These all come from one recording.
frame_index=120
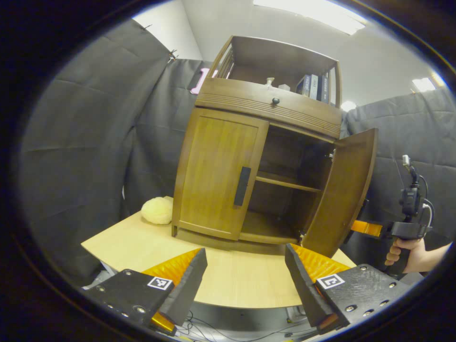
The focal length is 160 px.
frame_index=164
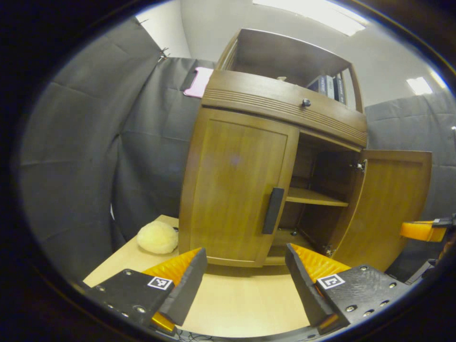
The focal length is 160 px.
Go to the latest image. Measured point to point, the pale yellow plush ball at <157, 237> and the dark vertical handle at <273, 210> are forty-seven centimetres apart.
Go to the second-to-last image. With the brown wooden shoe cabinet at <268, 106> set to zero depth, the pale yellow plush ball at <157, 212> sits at eighteen centimetres.
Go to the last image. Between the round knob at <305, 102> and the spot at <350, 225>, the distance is fifty centimetres.
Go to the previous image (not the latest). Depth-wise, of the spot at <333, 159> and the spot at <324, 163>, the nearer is the spot at <333, 159>.
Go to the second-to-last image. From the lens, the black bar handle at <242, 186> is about fifty-three centimetres away.
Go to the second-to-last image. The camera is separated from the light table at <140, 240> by fifty-one centimetres.
